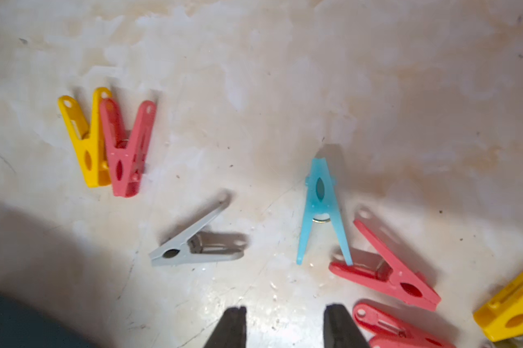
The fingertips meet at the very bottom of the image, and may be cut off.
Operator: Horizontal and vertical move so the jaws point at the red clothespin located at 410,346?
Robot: 0.057 m right; 0.042 m down
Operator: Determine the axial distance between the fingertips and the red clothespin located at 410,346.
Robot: 0.023 m
